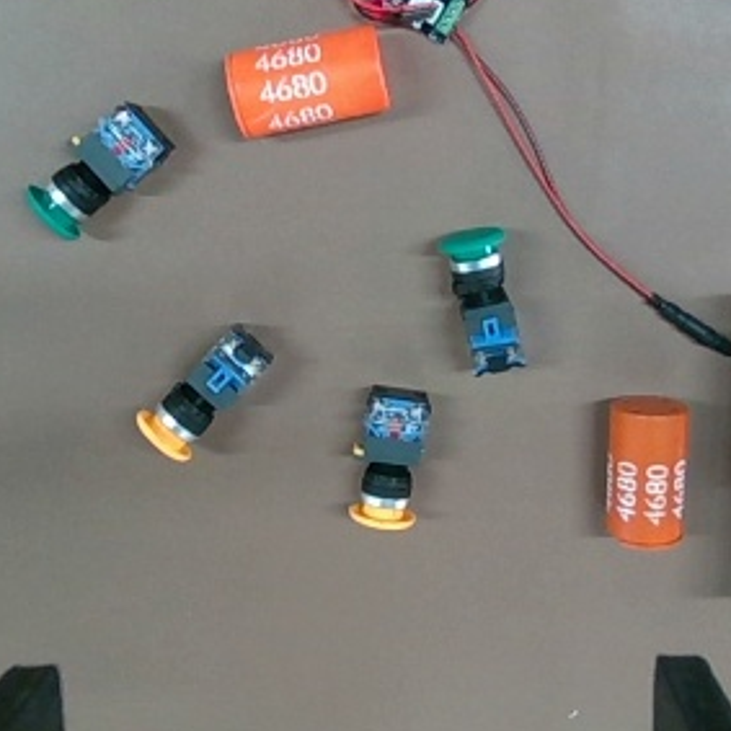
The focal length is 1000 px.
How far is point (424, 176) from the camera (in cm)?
57.5
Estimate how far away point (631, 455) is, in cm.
56.1
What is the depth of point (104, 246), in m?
0.58
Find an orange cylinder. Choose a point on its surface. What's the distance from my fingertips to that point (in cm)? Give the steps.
Where the fingertips would meet: at (366, 681), depth ≈ 16.4 cm
Orange cylinder: at (326, 78), depth ≈ 52.1 cm
Ahead = object depth - fingertip depth = 52.1 - 16.4 = 35.7 cm
Right of the fingertips ≈ -4.3 cm
Down from the fingertips ≈ -17.9 cm
Distance = sqrt(ahead^2 + right^2 + down^2) = sqrt(35.7^2 + (-4.3)^2 + (-17.9)^2) = 40.2 cm
